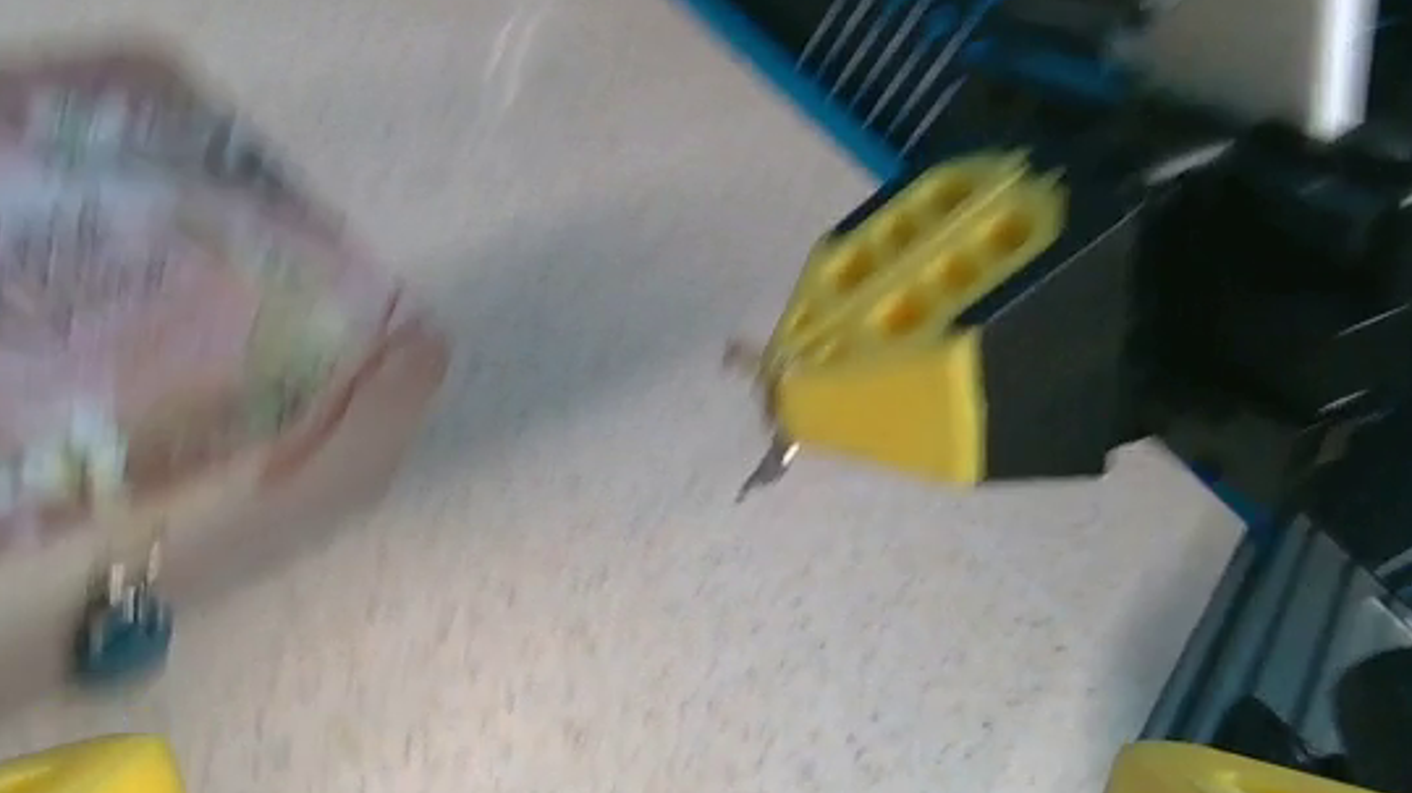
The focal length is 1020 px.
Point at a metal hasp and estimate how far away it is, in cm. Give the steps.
Position in the image: (121, 642)
Edges: (87, 613), (171, 613)
Size in the image = 171 − 87 = 84 px
True size ≈ 2.3 cm
Depth = focal length × true size ÷ size in the image = 1020 × 2.3 ÷ 84 = 27.9 cm
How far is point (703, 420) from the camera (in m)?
0.50
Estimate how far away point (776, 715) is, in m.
0.41
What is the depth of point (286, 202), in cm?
35.0
